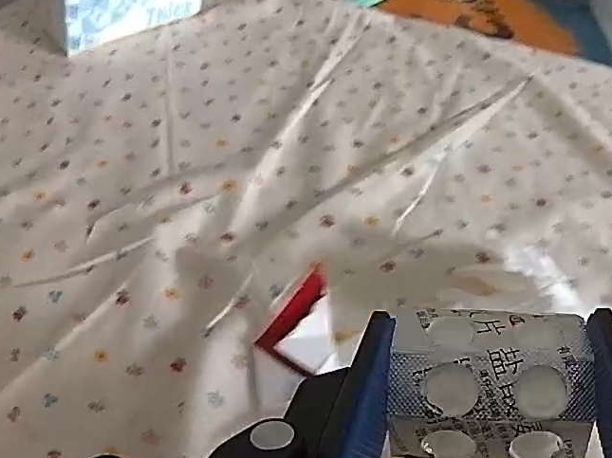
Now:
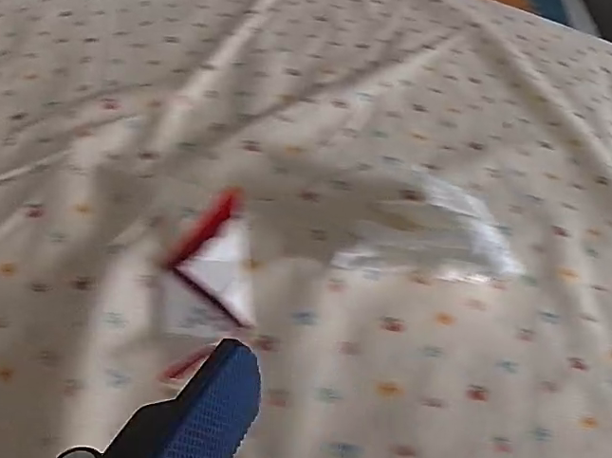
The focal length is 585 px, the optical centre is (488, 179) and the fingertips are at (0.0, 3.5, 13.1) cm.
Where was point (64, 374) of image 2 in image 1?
[170, 452]
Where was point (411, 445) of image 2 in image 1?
out of view
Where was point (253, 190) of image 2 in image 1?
[334, 264]
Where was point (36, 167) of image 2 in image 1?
[119, 254]
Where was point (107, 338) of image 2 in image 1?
[209, 416]
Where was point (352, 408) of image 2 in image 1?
out of view
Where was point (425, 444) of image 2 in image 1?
out of view
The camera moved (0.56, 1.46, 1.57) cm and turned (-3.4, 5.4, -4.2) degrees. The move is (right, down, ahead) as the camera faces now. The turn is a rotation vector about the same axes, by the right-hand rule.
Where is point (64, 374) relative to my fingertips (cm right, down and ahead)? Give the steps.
In image 1: (170, 452)
Lens distortion: too large to triangulate
Depth by eye ≈ 15.9 cm
Right of the camera ≈ -15.1 cm
Down from the camera ≈ 6.9 cm
Offset = (right, down, depth) − fingertips = (-15.1, 6.9, 15.9) − (0.0, 3.5, 13.1) = (-15.1, 3.4, 2.8) cm
Between the fingers? no
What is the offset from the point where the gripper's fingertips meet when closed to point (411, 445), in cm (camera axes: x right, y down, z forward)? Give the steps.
In image 1: out of view, so can't triangulate
Depth by eye ≈ 20.2 cm
Right of the camera ≈ -2.9 cm
Down from the camera ≈ 10.0 cm
Offset = (right, down, depth) − fingertips = (-2.9, 10.0, 20.2) − (0.0, 3.5, 13.1) = (-2.9, 6.5, 7.1) cm
Between the fingers? no
